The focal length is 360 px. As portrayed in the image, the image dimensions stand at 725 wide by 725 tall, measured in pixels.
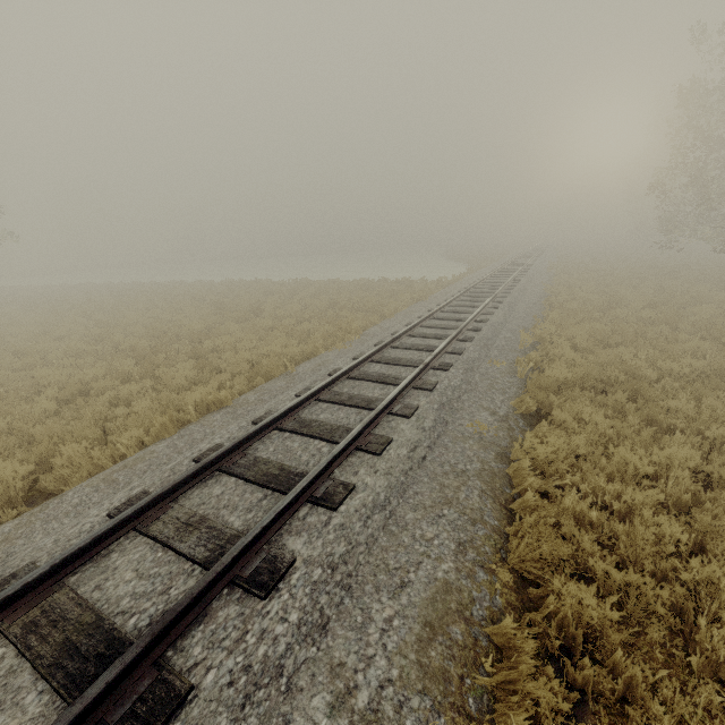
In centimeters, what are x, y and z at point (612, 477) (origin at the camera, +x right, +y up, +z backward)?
(363, -167, -526)

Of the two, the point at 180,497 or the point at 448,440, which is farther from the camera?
the point at 448,440

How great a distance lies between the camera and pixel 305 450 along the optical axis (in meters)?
5.55

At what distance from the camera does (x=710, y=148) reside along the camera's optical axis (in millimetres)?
18766

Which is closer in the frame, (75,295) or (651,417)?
(651,417)

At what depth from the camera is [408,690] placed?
274 cm

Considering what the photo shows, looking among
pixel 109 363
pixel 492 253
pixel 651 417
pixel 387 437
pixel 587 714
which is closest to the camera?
pixel 587 714

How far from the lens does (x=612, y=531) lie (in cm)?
462

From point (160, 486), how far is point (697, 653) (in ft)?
19.4

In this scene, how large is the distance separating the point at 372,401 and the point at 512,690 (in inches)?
179

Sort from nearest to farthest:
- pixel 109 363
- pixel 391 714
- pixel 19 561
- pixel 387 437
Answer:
pixel 391 714 → pixel 19 561 → pixel 387 437 → pixel 109 363

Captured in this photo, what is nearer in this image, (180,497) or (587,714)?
(587,714)

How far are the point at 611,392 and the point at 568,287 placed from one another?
13373 millimetres

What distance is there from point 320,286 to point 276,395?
17.5 metres

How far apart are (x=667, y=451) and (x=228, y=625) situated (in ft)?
20.0

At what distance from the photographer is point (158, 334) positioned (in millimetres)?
13977

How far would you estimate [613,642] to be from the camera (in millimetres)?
3143

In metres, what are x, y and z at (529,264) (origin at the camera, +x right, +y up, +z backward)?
(13.68, 8.02, -29.69)

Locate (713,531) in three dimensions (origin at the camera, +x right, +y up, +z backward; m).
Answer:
(4.03, -1.95, -4.16)

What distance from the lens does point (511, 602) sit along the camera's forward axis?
12.0 ft

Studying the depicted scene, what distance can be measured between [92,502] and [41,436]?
2.96 metres

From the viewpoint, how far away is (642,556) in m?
3.88
